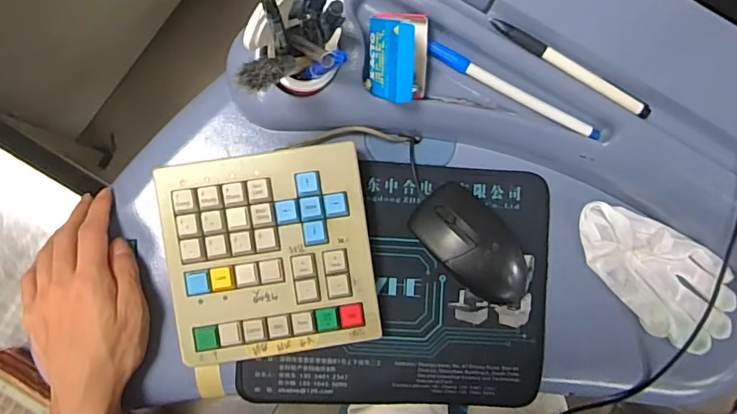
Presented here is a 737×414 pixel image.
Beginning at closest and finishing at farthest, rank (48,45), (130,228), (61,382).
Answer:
(61,382) < (130,228) < (48,45)

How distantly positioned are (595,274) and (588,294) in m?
0.020

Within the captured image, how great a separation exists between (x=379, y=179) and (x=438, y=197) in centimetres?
5.1

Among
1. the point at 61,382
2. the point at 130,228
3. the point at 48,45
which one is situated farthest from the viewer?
the point at 48,45

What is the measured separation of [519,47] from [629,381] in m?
0.296

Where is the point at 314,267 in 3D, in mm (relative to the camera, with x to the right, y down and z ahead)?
(-42, 47, 388)

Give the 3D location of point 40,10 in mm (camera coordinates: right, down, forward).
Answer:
(-499, -300, 762)

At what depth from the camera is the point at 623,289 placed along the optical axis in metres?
0.423

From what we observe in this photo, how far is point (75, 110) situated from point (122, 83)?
0.123 metres

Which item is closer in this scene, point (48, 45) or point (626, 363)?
point (626, 363)

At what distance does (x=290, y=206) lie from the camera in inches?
15.13

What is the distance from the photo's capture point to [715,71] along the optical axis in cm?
34.9

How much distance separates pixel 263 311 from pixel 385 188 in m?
0.140

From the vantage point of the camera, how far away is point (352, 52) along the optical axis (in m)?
0.381

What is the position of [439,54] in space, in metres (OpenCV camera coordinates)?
(0.054, -0.116, 0.380)

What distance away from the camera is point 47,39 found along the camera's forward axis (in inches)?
31.89

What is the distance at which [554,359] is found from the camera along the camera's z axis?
44.9 centimetres

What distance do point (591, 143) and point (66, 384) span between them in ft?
1.407

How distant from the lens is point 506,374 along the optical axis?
421 millimetres

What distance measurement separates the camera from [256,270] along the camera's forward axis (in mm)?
385

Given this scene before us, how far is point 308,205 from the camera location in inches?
15.13

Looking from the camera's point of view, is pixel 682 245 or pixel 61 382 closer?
pixel 61 382

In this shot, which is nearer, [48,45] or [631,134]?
[631,134]
